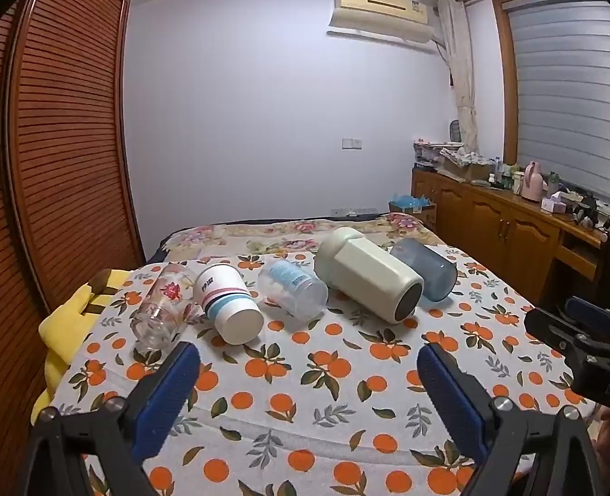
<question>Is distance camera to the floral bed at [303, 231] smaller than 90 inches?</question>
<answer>yes</answer>
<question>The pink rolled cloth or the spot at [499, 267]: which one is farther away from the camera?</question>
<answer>not in view</answer>
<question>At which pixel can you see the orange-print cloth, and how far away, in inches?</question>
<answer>[312, 419], 8.1 inches</answer>
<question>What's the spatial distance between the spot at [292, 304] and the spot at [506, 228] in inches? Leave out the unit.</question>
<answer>61.1</answer>
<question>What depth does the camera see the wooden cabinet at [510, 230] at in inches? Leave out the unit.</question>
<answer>50.2</answer>
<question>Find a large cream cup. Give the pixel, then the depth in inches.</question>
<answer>[369, 274], 12.7 inches</answer>
